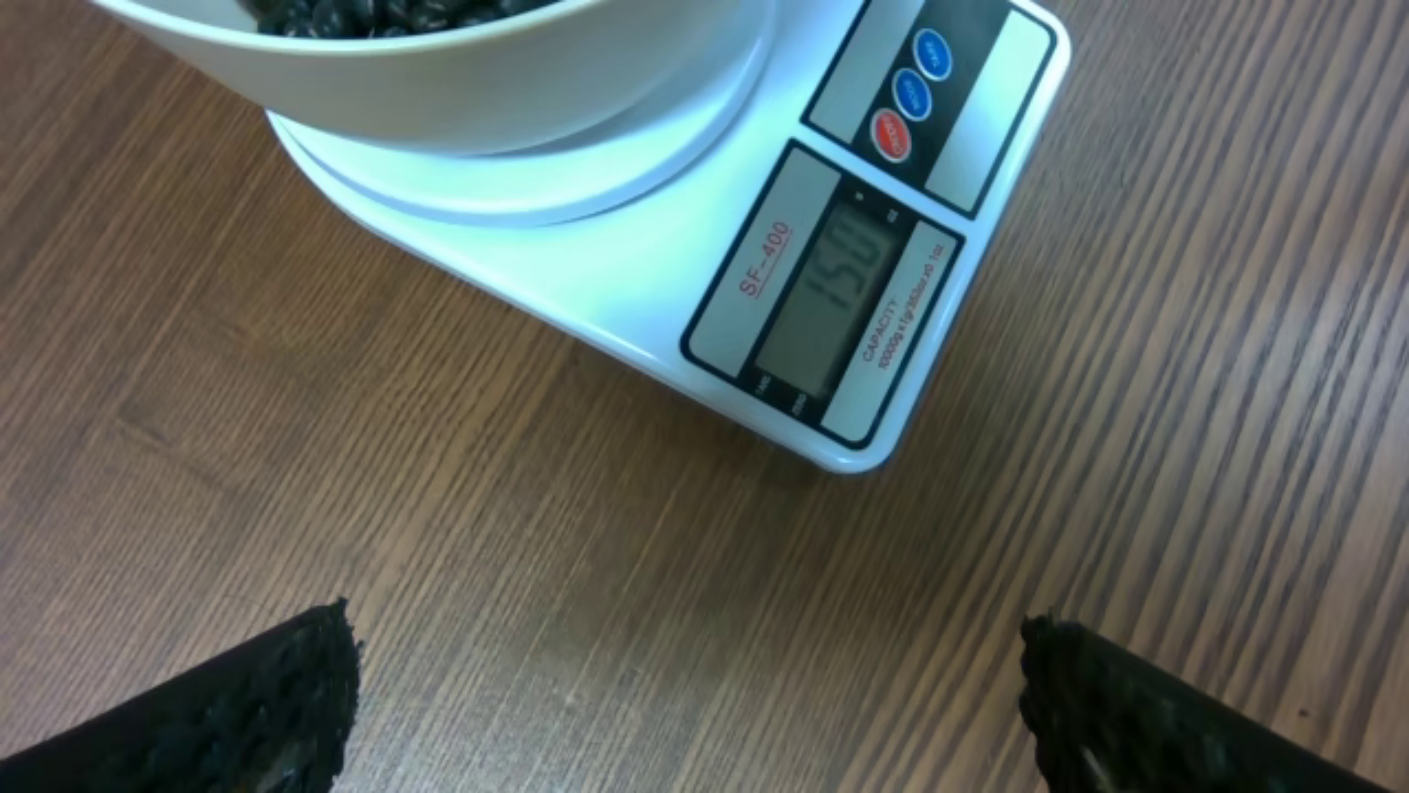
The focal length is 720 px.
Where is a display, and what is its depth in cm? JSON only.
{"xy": [828, 300], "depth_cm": 18.8}
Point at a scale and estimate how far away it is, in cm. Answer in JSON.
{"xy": [740, 234], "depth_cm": 18.7}
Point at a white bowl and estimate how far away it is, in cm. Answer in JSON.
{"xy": [487, 89], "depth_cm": 11.9}
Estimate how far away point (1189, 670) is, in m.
0.19
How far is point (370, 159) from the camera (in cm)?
17.4
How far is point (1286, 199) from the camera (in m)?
0.22
